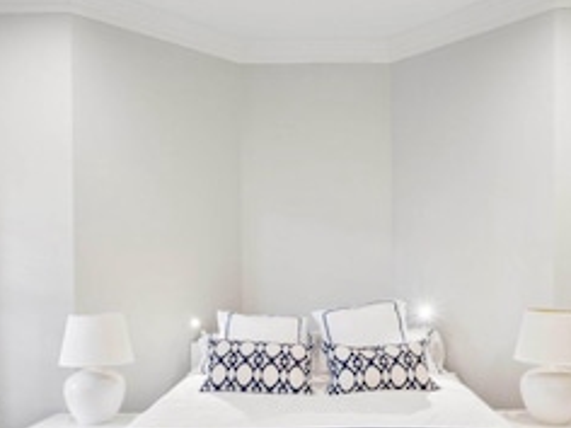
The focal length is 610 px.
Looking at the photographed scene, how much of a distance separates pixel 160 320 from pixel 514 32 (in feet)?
8.48

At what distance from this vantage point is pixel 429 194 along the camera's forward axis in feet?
12.6

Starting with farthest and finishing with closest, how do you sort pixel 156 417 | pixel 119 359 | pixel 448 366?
pixel 448 366 → pixel 119 359 → pixel 156 417

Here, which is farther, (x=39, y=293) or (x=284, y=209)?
(x=284, y=209)

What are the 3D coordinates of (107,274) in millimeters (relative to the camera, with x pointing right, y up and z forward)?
(-976, -359, 3426)

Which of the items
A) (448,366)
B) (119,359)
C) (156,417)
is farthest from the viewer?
(448,366)

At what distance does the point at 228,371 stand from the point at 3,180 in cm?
158

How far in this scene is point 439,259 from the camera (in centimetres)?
373

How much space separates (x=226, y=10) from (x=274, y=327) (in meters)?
1.86

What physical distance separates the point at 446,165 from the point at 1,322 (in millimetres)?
2696

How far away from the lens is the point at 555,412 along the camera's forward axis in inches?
109

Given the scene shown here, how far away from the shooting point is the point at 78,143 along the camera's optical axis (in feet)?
11.1

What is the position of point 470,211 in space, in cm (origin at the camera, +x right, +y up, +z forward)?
(111, -1, 360)

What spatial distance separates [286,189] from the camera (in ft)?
13.5

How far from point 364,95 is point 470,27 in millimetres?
781

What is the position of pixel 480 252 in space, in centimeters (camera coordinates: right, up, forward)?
(115, -24, 351)

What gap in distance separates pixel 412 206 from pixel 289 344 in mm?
1343

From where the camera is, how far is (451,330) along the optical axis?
11.8ft

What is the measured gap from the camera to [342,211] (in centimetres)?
407

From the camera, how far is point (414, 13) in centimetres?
374

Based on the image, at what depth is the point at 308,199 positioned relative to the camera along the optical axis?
4.10m

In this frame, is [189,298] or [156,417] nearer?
[156,417]
